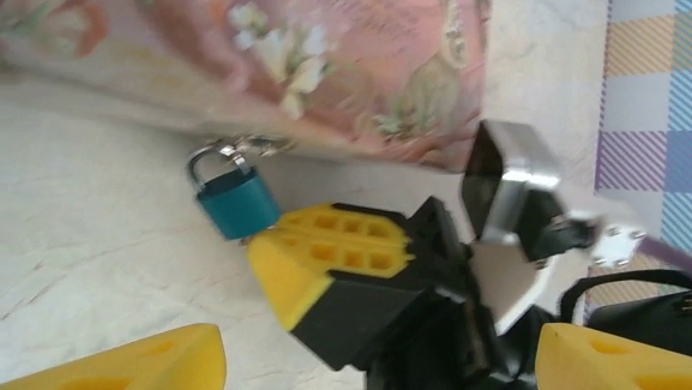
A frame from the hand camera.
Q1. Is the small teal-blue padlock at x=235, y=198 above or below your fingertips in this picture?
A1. Above.

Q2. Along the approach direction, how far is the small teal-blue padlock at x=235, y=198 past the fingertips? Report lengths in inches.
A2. 3.2 in.

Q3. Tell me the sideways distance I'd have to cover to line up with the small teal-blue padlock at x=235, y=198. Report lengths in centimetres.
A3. Left by 5.2 cm.

